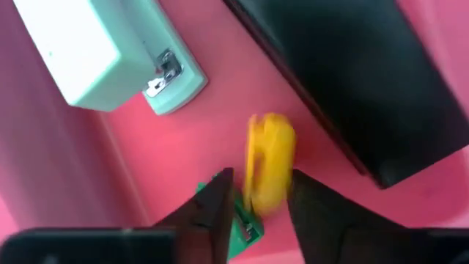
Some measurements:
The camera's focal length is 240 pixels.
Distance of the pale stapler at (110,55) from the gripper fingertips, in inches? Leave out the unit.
3.0
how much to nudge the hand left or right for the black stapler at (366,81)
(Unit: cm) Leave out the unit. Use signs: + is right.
+2.3
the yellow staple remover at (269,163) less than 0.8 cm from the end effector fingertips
no
